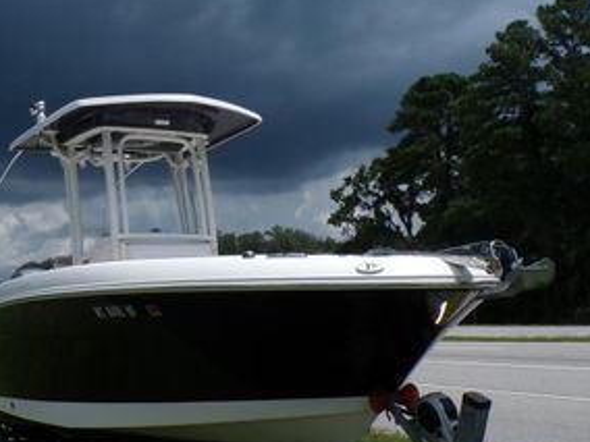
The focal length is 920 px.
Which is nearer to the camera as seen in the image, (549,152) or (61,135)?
(61,135)

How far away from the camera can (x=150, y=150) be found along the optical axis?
751cm

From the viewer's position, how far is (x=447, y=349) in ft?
89.9

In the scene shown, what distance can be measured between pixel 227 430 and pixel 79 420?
108 cm

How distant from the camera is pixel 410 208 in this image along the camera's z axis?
207ft

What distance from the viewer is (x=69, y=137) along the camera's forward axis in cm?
731

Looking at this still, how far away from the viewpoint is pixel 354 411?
479cm

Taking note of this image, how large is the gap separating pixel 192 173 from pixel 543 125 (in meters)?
44.9

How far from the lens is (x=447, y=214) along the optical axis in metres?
54.2

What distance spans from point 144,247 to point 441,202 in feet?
178

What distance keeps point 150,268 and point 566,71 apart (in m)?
49.4

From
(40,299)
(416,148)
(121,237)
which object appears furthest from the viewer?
(416,148)

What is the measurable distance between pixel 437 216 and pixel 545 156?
9.64m

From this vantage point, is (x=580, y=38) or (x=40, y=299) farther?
(x=580, y=38)

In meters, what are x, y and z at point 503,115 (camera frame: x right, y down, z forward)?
(11.83, -6.00, 54.07)

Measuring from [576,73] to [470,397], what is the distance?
48.3 meters

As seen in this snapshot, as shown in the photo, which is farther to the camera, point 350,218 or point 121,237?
point 350,218

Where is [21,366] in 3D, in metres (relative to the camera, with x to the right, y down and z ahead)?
(-1.83, 0.97, 6.01)

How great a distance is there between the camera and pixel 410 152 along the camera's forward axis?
203 ft

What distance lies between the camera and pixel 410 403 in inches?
185

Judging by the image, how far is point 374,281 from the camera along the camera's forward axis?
4.28m

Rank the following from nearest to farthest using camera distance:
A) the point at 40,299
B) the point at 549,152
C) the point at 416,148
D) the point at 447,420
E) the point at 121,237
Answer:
the point at 447,420 → the point at 40,299 → the point at 121,237 → the point at 549,152 → the point at 416,148

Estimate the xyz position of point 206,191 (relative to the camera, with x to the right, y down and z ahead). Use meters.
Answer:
(-0.72, -0.24, 7.49)
